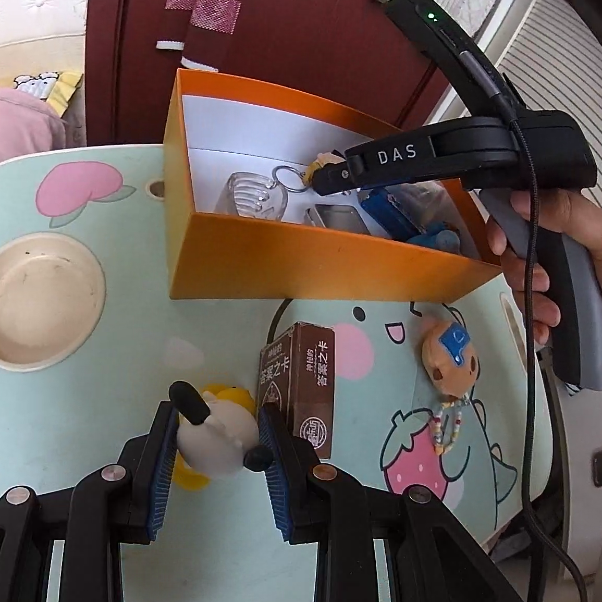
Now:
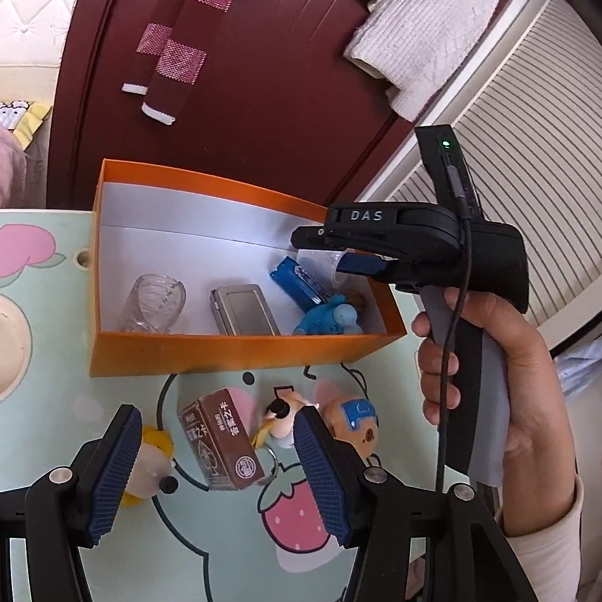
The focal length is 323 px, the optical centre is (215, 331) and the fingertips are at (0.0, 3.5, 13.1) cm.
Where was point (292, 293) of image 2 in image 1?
[386, 223]
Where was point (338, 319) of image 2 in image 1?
[441, 245]
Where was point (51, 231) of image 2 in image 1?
[115, 164]
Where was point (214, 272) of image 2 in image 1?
[304, 193]
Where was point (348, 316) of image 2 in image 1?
[452, 241]
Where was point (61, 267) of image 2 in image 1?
[132, 198]
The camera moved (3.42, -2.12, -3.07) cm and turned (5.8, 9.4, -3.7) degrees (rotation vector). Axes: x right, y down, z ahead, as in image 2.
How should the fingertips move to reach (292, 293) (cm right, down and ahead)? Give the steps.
In image 1: (386, 223)
Lens distortion: too large to triangulate
Estimated depth: about 27.7 cm
Right of the camera: about 6.8 cm
Down from the camera: about -3.4 cm
Offset = (right, down, depth) - fingertips = (6.8, -3.4, 27.7) - (0.0, 3.5, 13.1) = (6.8, -6.9, 14.6) cm
Between the fingers? no
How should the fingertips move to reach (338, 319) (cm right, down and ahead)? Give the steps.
In image 1: (441, 245)
Lens distortion: too large to triangulate
Estimated depth: about 22.8 cm
Right of the camera: about 9.1 cm
Down from the camera: about -0.9 cm
Offset = (right, down, depth) - fingertips = (9.1, -0.9, 22.8) - (0.0, 3.5, 13.1) = (9.1, -4.4, 9.7) cm
Between the fingers? no
